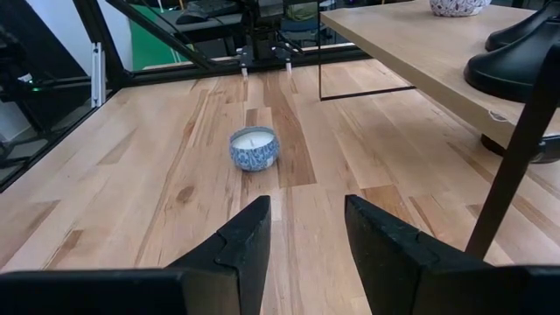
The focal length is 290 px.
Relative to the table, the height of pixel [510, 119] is 150 millimetres.
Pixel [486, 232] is 96 millimetres above the table.
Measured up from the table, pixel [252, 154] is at 30 millimetres.
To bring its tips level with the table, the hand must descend 136 millimetres.
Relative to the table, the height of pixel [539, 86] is 169 millimetres.
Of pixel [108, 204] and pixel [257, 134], pixel [108, 204] is lower.
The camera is 213 millimetres above the table.
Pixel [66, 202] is 0 millimetres above the table.
